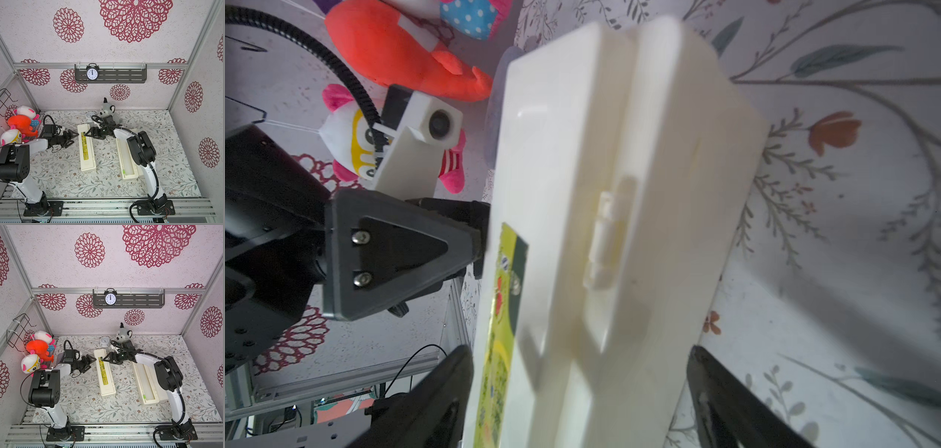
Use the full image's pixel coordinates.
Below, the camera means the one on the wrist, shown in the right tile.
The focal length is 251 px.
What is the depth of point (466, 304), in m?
0.533
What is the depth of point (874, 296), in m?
0.090
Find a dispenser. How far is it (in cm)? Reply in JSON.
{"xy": [574, 155], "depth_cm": 7.7}
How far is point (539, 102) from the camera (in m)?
0.096
